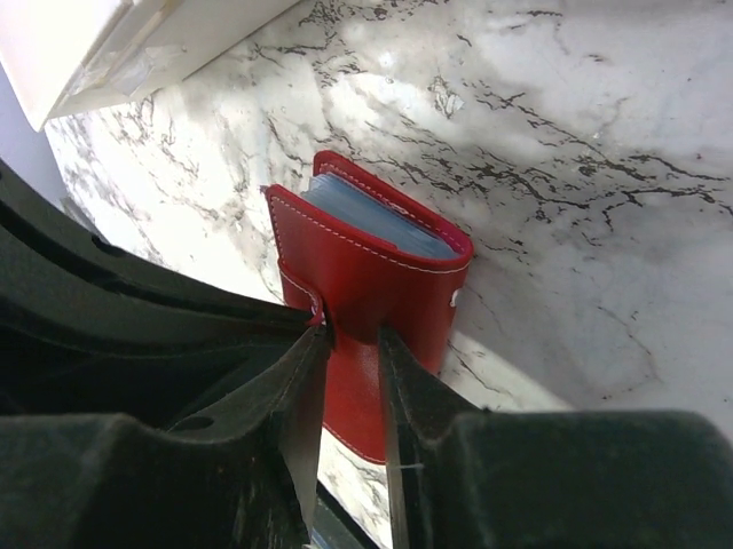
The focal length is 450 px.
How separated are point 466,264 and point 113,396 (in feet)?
0.328

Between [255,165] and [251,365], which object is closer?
[251,365]

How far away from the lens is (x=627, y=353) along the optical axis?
112mm

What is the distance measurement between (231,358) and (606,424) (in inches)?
4.66

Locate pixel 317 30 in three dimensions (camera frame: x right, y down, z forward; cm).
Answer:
(-1.7, -8.2, 14.7)

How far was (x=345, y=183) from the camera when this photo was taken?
0.157 meters

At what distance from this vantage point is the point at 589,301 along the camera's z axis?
0.375 ft

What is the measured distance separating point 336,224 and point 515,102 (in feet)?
0.197

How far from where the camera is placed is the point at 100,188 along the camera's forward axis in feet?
1.517

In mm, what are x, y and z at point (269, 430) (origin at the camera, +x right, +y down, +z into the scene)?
(-17, 25, 74)

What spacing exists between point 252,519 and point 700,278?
0.098 meters

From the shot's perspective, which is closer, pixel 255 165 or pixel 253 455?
pixel 253 455

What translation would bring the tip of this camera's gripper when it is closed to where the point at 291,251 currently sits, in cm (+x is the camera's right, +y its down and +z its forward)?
(-2.2, -2.9, 1.3)

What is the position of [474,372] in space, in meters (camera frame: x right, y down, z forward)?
(0.036, 0.033, 0.156)

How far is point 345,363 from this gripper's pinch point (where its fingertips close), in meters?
0.020

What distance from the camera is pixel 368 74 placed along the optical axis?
0.454 feet

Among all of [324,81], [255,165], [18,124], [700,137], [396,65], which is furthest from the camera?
[18,124]

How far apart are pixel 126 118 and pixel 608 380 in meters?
0.340

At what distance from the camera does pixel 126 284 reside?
0.106m

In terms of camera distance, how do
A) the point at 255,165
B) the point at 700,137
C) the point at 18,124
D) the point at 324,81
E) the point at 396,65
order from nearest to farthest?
the point at 700,137, the point at 396,65, the point at 324,81, the point at 255,165, the point at 18,124

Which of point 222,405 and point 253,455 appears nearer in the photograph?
point 253,455

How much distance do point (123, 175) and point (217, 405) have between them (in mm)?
365

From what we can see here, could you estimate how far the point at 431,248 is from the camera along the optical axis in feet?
0.449

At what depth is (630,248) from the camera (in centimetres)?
10.2

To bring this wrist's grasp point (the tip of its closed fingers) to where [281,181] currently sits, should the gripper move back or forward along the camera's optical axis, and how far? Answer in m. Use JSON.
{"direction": "forward", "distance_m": 0.050}

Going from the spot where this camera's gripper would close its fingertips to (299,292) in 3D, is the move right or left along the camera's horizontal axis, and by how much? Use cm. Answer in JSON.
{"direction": "left", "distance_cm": 2.0}

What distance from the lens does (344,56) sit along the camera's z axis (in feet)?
0.468
